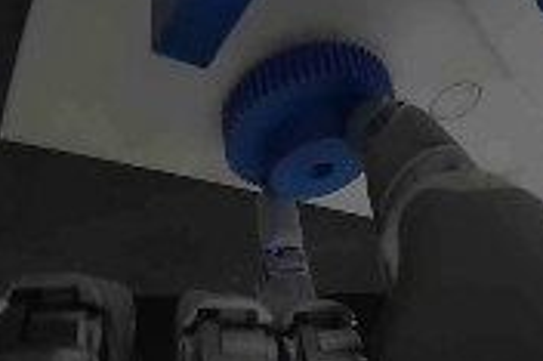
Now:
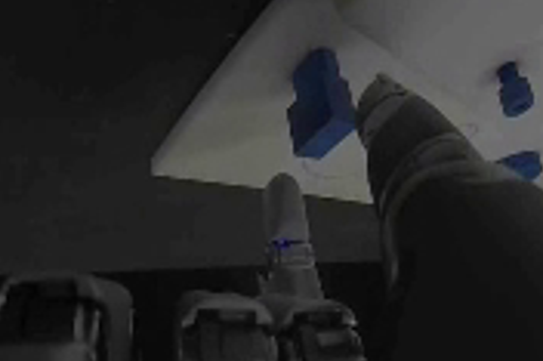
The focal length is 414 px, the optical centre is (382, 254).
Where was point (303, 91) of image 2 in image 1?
out of view
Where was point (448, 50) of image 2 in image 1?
out of view
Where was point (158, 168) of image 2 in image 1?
[20, 128]
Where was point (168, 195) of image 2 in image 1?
[58, 182]
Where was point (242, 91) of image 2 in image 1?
out of view
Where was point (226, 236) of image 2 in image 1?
[156, 249]
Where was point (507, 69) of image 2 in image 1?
out of view
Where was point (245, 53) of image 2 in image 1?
out of view
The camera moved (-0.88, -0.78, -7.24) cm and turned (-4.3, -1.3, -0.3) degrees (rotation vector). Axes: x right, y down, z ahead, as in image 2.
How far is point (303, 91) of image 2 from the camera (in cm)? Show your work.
Match in image 1: out of view, so can't triangulate
Depth ≈ 13.7 cm
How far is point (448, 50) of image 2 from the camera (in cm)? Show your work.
Match in image 1: out of view, so can't triangulate
Depth ≈ 13.4 cm
